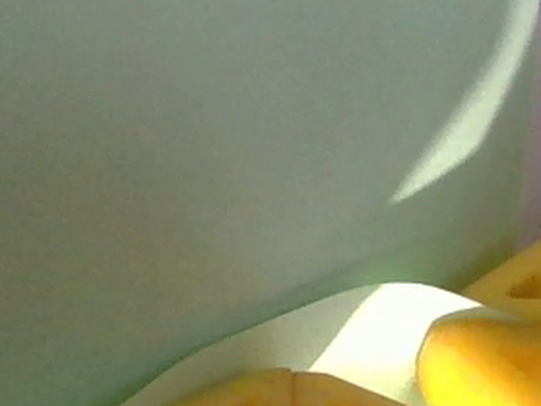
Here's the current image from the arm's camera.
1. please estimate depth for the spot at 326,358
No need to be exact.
The spot at 326,358 sits 10 centimeters from the camera.
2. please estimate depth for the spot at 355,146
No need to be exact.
The spot at 355,146 sits 10 centimeters from the camera.
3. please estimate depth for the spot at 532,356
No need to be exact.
The spot at 532,356 sits 10 centimeters from the camera.
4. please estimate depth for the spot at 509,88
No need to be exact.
The spot at 509,88 sits 13 centimeters from the camera.
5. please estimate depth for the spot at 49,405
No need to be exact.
The spot at 49,405 sits 8 centimeters from the camera.
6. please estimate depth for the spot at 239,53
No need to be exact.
The spot at 239,53 sits 9 centimeters from the camera.
